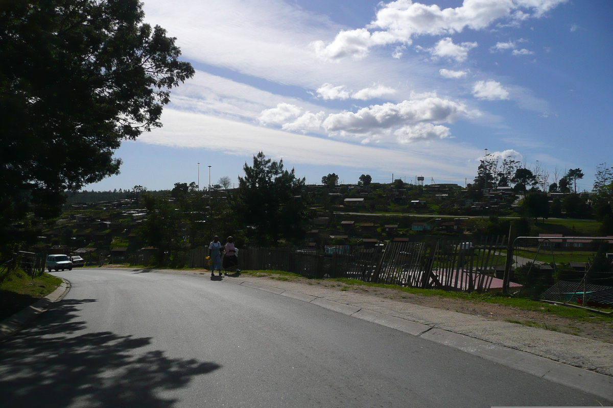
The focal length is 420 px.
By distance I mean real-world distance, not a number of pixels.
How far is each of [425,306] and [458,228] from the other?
49894 mm

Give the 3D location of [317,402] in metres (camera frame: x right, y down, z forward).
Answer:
(0.11, 1.91, 4.06)

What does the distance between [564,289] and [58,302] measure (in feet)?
42.1

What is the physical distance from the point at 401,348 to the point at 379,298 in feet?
13.9

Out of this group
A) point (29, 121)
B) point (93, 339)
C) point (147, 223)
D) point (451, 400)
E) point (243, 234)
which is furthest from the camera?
point (147, 223)

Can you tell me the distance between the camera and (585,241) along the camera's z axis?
878 centimetres

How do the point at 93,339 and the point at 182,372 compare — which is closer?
the point at 182,372

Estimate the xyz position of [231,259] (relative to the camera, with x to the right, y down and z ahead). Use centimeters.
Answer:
(-327, 241, 1830)

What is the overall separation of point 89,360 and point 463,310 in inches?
259

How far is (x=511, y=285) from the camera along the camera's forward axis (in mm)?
10711

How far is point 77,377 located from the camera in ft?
15.9

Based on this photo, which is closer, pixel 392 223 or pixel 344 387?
pixel 344 387

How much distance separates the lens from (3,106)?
23.7 feet

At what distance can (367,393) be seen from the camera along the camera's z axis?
168 inches

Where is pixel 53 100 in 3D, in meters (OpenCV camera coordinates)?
(-5.25, -2.14, 8.73)

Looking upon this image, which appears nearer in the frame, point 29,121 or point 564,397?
point 564,397

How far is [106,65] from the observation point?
11.6 meters

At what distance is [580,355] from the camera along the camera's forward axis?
5266mm

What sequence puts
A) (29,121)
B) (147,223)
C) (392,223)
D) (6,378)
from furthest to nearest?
(392,223), (147,223), (29,121), (6,378)

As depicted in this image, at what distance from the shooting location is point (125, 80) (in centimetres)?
1167

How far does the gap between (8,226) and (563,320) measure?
11.5 metres

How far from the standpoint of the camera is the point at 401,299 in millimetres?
9859

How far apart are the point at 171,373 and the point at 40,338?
141 inches
